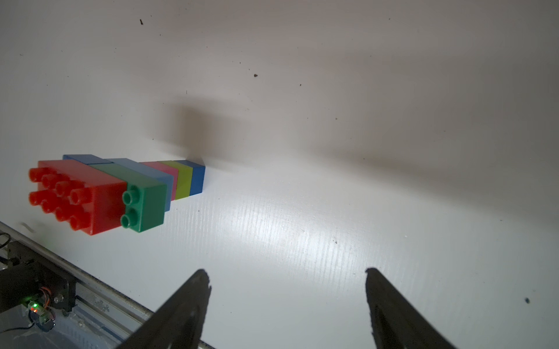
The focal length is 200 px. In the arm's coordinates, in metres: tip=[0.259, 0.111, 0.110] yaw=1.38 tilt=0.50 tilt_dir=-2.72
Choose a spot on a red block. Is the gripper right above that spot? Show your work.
Red block: at (120, 188)
Where the gripper would land: (314, 220)
Offset right in the picture ≈ -0.123 m
Offset up in the picture ≈ 0.037 m
Picture right, in the arm's axes = (cos(yaw), sin(yaw)) = (cos(1.38), sin(1.38)) = (0.190, 0.982)
Picture up, in the arm's axes = (-sin(yaw), cos(yaw)) = (-0.982, 0.190)
Move = offset right * picture right + offset up * picture up = -0.123 * (0.190, 0.982) + 0.037 * (-0.982, 0.190) = (-0.060, -0.114) m
Target = tip + move = (0.259, 0.111) + (-0.060, -0.114) = (0.199, -0.003) m
Distance to move = sqrt((-0.060)^2 + (-0.114)^2) = 0.129 m
Lined up (within 0.02 m)? 0.129 >= 0.02, so no
